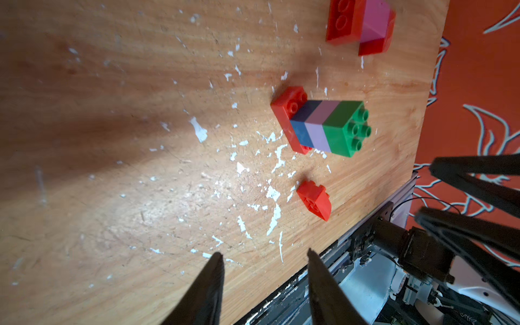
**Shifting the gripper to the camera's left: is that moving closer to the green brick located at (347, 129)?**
No

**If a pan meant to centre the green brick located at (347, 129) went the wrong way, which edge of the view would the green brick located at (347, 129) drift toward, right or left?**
Right

